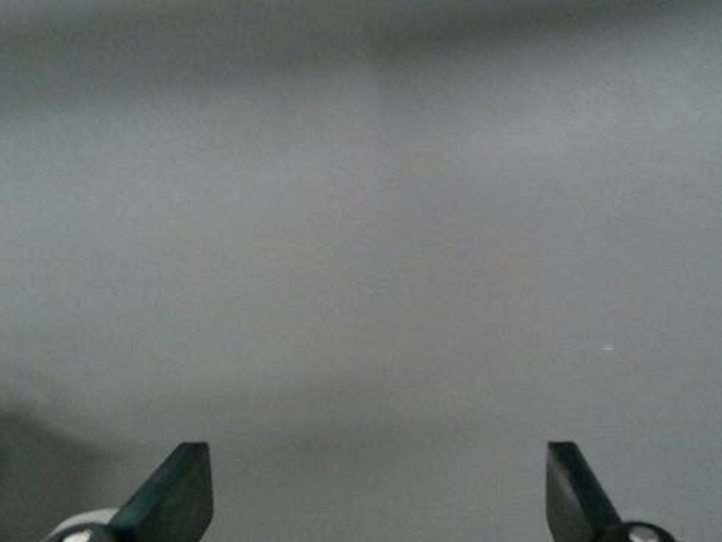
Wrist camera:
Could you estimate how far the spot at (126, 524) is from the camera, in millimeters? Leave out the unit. 120
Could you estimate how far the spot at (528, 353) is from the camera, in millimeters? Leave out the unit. 571
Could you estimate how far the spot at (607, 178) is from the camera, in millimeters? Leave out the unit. 538
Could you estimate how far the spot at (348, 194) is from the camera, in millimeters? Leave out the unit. 579
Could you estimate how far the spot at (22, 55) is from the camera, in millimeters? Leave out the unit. 616
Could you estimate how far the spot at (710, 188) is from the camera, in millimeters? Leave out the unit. 524
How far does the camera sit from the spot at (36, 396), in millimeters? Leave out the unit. 662
